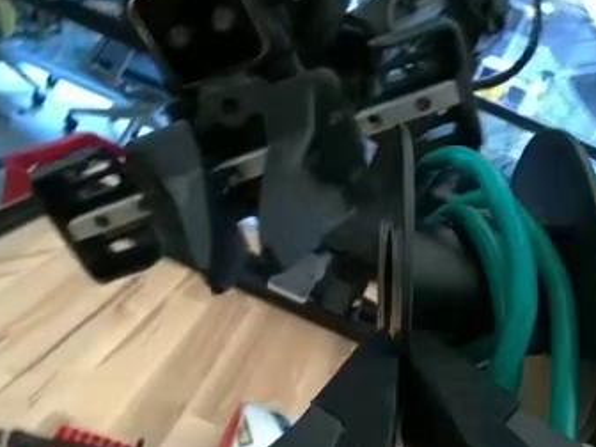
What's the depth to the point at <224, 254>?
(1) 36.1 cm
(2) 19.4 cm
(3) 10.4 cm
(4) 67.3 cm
2
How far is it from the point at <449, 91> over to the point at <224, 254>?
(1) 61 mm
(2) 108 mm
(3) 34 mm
2
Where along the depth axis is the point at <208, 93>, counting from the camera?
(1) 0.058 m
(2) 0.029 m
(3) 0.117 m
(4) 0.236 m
4
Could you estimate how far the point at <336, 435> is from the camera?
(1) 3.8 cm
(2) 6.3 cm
2
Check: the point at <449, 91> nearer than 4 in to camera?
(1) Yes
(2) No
2
